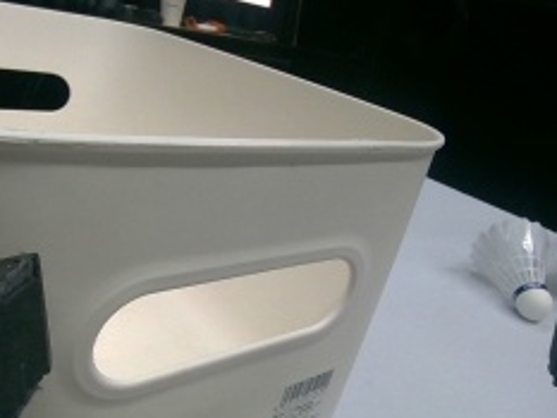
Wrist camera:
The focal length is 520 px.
(1) At what distance from the camera does the tub at (106, 192) appear? Answer in a sentence.
Solution: I'd estimate 10.4 cm.
(2) How far are the shuttlecock at (512, 266) and the tub at (106, 192) from each other? Tell me briefly.
Solution: Looks like 39.9 cm.
(3) need distance the surface at (187, 211) to the surface at (369, 294)
Tell me briefly.
Solution: Roughly 9.9 cm.
(4) i need the depth for the surface at (366, 17)
Tell me briefly.
Solution: 160.3 cm.
